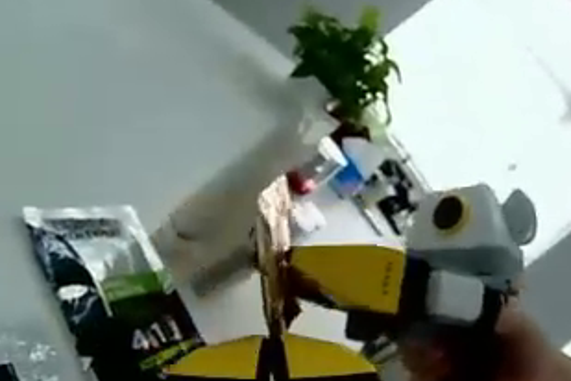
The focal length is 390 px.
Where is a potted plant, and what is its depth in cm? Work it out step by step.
Pixel: (348, 61)
Edges: (303, 12), (387, 96)
Size in the image = √((387 - 303)² + (96 - 12)²) = 119 px
True size ≈ 35.0 cm
Depth = focal length · true size / size in the image = 390 · 35.0 / 119 = 114.7 cm
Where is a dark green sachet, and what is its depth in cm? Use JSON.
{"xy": [115, 302], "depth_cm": 25.8}
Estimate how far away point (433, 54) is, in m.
2.29
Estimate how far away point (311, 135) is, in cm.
29.1
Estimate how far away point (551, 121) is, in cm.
195.1
